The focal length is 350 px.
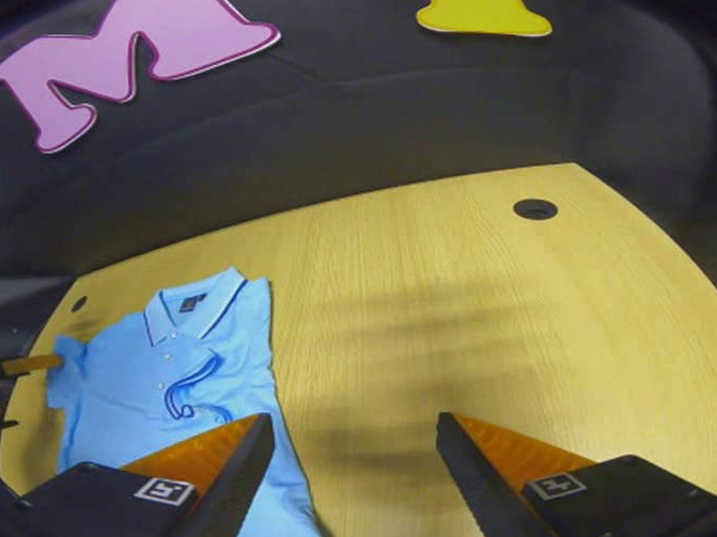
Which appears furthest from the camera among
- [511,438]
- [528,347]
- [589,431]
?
[528,347]

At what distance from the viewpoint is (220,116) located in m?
0.38

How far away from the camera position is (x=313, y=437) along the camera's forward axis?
0.26m

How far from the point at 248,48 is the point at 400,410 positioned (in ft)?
1.50

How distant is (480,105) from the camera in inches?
16.08

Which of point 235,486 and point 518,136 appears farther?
point 518,136

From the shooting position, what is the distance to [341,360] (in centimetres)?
31.4

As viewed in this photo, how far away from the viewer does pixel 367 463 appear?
0.743 ft

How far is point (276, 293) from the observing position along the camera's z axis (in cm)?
41.8

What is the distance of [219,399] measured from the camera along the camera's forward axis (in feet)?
0.98

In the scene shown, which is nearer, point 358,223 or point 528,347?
point 528,347

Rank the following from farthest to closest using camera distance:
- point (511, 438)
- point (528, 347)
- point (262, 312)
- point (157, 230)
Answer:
point (157, 230) > point (262, 312) > point (528, 347) > point (511, 438)

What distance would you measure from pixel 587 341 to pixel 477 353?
0.11 metres

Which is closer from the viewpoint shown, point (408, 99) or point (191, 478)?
point (191, 478)

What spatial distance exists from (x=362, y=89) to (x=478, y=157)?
226 millimetres

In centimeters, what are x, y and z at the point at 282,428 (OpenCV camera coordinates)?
(-6.6, 15.9, 26.3)

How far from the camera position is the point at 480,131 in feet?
1.49

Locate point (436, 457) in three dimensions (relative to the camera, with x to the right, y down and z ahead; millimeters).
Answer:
(61, 162, 218)

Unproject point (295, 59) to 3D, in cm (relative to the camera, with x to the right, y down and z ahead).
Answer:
(-7.2, -28.4, 32.9)

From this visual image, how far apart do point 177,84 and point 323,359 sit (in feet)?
1.35

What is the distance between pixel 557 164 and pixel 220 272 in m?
0.60

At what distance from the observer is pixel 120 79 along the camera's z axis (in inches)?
11.25

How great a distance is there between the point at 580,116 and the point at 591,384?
1.527ft
